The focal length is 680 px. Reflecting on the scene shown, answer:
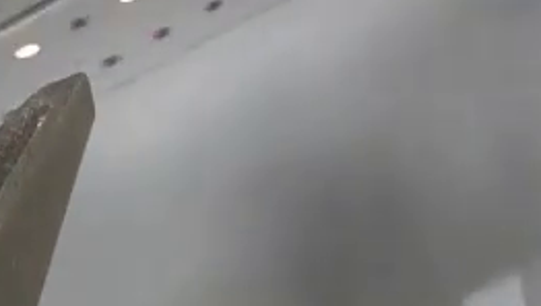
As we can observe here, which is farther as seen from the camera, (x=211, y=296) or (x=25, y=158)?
(x=211, y=296)

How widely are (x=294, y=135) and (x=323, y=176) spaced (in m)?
0.022

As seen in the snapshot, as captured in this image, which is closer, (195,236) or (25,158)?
(25,158)

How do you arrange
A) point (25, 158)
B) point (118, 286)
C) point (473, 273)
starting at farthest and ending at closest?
point (118, 286)
point (473, 273)
point (25, 158)

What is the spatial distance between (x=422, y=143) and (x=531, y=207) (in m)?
0.044

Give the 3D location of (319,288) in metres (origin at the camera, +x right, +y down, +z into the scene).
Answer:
(0.016, 0.045, 0.225)

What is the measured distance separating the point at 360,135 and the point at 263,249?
55 mm

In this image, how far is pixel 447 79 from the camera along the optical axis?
24.9cm

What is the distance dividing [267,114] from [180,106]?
0.128 ft

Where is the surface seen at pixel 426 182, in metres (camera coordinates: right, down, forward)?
(0.054, 0.010, 0.232)

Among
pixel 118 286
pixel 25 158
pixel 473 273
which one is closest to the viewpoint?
pixel 25 158

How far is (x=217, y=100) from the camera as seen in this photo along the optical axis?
277mm

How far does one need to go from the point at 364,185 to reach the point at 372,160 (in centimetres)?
1.0

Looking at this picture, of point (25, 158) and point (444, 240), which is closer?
point (25, 158)

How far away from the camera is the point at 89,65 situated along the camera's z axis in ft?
0.932

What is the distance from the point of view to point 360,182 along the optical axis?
0.239 meters

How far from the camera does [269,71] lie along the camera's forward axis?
27.6 cm

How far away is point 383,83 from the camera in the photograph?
257 millimetres

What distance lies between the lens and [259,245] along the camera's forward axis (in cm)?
24.0

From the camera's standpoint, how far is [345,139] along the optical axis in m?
0.250

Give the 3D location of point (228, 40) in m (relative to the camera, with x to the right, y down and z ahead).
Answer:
(-0.018, -0.049, 0.291)

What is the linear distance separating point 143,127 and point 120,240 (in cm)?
5.0

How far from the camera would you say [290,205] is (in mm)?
244
